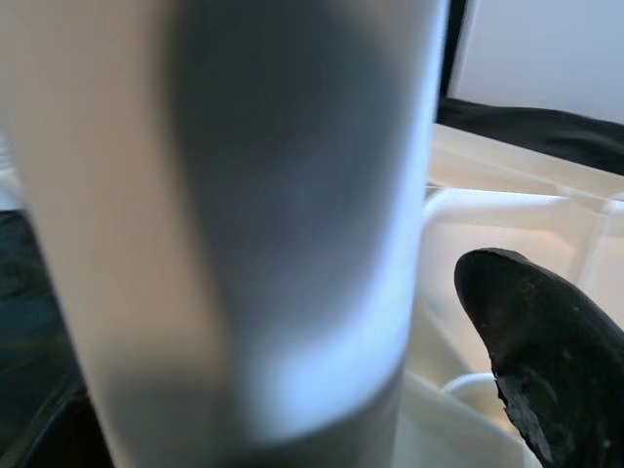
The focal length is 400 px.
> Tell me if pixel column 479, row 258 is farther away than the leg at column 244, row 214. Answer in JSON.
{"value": true}
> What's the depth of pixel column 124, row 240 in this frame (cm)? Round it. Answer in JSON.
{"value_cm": 7}
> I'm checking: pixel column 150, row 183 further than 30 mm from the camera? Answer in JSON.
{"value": true}
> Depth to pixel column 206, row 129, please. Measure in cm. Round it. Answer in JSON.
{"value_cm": 7}
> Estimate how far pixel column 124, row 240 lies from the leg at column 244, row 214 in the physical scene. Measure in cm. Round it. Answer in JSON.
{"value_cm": 2}
